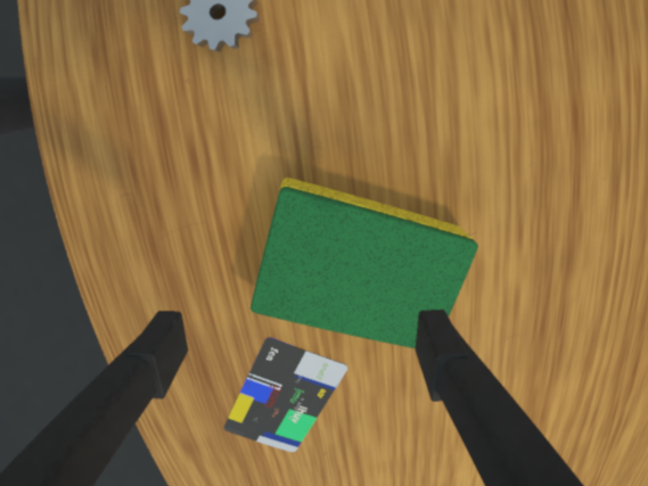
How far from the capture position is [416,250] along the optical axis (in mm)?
200

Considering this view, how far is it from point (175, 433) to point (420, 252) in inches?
8.35

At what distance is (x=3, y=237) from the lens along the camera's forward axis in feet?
3.373

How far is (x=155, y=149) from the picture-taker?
0.675 feet

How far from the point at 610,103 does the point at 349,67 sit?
0.519ft

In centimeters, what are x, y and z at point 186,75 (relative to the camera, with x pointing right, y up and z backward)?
(-6.9, 8.4, -19.4)

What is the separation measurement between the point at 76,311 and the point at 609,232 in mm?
1296

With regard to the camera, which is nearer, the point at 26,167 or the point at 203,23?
the point at 203,23

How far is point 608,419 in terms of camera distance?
0.291m

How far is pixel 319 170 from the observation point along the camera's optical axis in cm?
21.3

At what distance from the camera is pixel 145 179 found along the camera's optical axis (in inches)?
8.29

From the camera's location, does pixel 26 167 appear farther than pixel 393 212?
Yes

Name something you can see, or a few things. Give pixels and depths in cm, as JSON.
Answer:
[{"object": "card", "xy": [284, 395], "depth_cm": 25.9}, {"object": "gear", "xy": [212, 5], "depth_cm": 17.2}, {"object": "sponge", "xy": [358, 264], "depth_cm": 20.1}]

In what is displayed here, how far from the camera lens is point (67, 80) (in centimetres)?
18.9

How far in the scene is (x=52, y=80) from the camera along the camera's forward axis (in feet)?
0.619

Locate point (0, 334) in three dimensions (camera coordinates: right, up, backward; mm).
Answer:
(-1104, -307, -1138)

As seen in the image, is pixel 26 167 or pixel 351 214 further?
pixel 26 167

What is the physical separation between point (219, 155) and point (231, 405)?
161 millimetres
